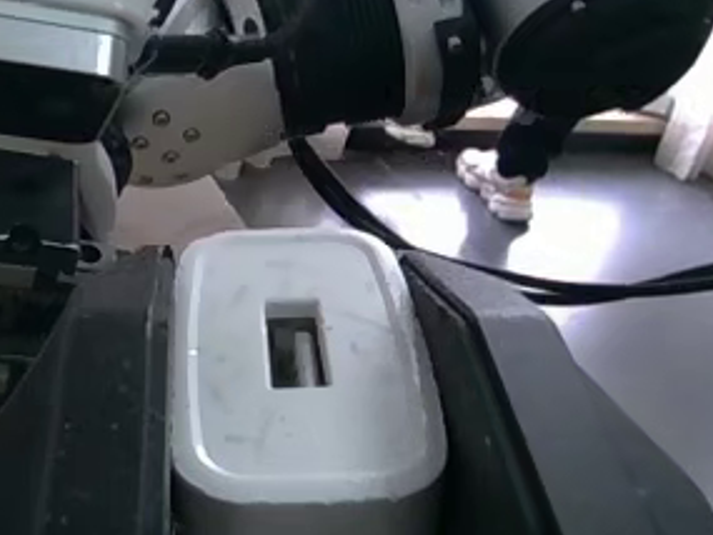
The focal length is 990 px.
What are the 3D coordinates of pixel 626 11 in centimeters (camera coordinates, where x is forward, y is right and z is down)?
(30.5, 7.9, -7.6)

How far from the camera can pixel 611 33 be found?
0.311 metres

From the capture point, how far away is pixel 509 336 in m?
0.081

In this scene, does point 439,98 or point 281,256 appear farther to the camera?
point 439,98

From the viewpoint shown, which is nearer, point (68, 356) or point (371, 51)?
point (68, 356)

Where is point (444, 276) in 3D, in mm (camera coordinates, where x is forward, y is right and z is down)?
(93, 8, 1)

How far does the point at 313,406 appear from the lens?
8.1 cm

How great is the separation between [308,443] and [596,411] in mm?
21

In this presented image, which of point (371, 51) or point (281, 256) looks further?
point (371, 51)

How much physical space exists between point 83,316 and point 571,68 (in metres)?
0.264

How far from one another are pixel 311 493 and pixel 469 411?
0.013 m

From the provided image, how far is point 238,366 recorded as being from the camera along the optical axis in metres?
0.083

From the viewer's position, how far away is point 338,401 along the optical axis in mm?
82

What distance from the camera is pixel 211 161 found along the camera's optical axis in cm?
32.1

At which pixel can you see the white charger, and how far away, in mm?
[301, 443], 78 mm

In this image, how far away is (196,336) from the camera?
8.5cm

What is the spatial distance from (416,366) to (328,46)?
0.238 metres

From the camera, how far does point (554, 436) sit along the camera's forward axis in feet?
0.232
